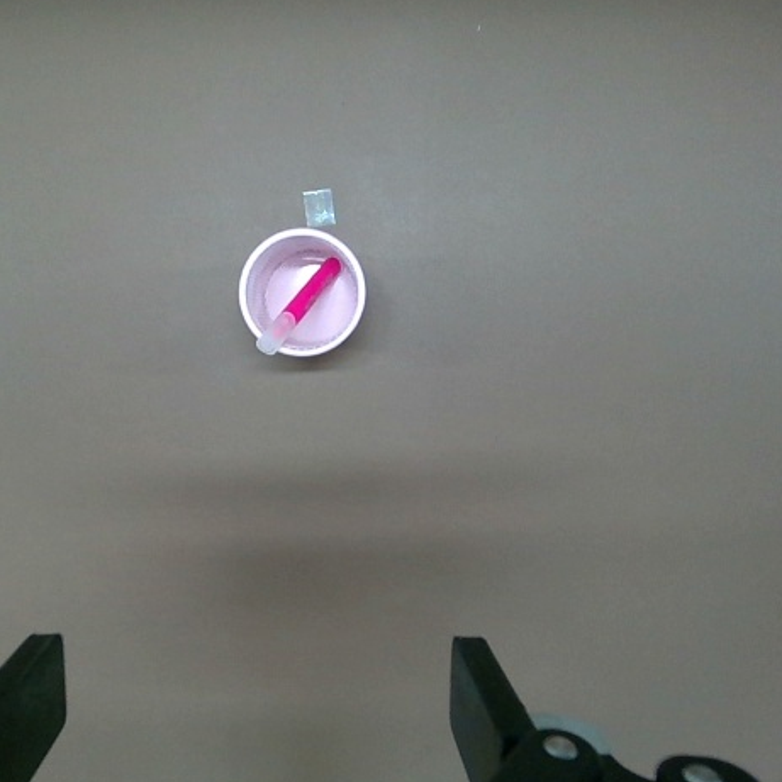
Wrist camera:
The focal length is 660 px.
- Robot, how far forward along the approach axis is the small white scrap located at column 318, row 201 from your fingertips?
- About 0.402 m.
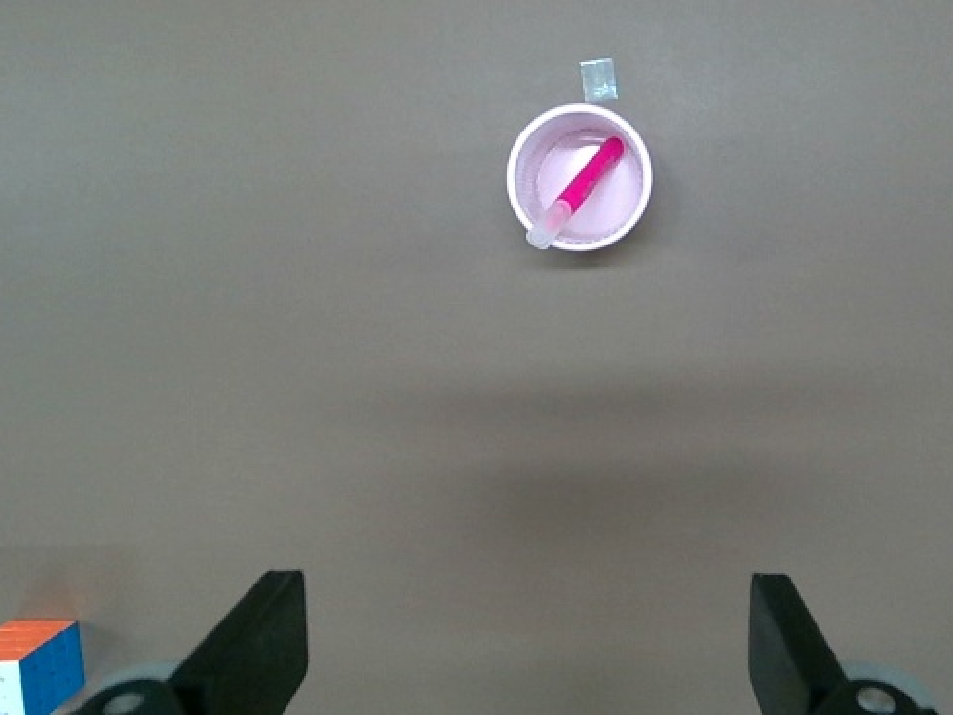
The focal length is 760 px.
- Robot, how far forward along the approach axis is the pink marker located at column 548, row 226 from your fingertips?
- About 0.308 m.
